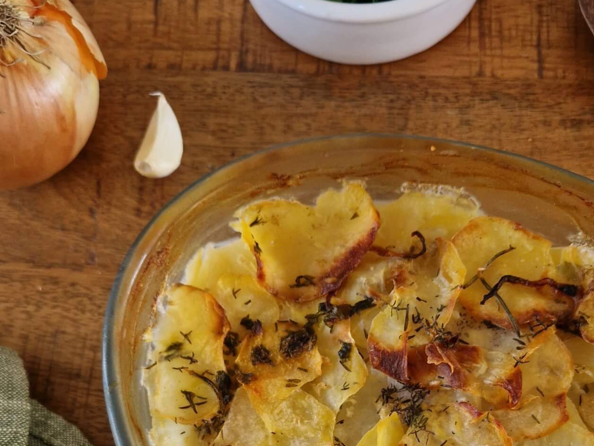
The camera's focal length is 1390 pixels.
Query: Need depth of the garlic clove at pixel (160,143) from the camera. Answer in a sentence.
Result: The depth is 48.6 cm.
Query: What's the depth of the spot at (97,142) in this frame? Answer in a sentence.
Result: I'd say 50.3 cm.
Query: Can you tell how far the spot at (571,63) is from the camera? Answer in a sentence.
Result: It's 50.7 cm away.
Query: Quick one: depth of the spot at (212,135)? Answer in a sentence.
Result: Its depth is about 50.2 cm.
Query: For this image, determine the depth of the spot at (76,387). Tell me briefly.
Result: Close to 48.5 cm.
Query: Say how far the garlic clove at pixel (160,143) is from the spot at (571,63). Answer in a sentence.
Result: They're about 15.2 cm apart.
